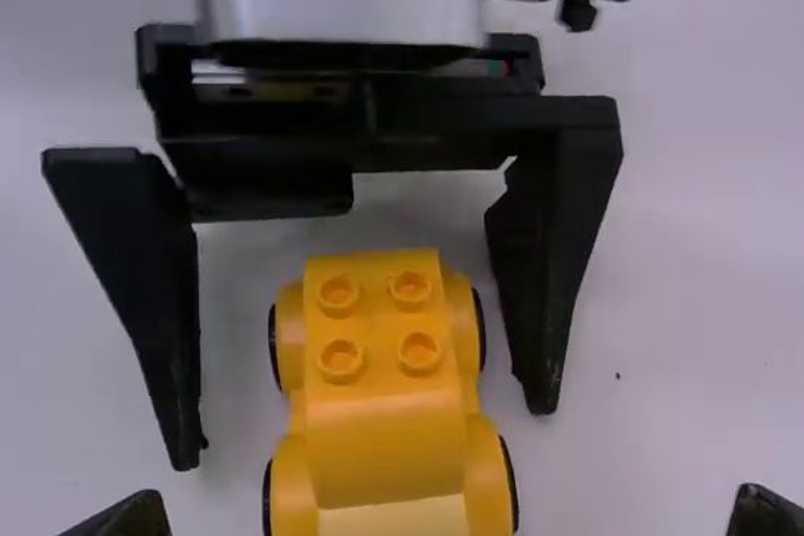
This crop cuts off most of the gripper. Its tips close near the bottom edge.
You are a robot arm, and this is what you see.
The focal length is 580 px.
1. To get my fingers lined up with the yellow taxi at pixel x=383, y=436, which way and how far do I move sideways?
For the yellow taxi at pixel x=383, y=436: 1.4cm to the left.
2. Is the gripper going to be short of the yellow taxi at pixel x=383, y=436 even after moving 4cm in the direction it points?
no
